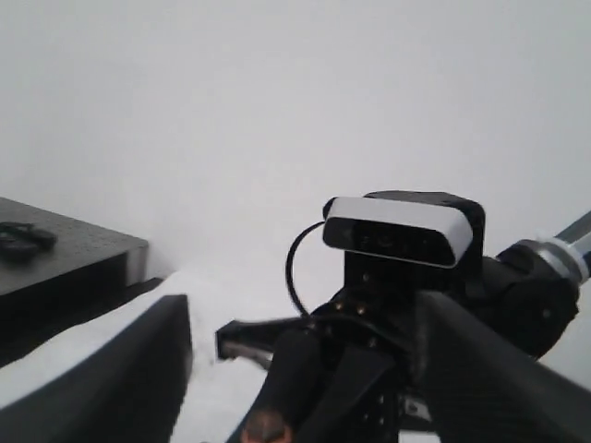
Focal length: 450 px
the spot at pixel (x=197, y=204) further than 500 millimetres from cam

yes

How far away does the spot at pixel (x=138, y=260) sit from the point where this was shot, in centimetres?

approx. 78.2 centimetres

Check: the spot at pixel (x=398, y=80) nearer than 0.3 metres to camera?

no

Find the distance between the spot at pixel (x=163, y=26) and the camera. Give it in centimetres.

approx. 86.4 centimetres

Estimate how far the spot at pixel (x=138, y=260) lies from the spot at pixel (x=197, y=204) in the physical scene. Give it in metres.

approx. 0.175 metres

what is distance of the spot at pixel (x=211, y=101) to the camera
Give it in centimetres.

approx. 86.4 centimetres

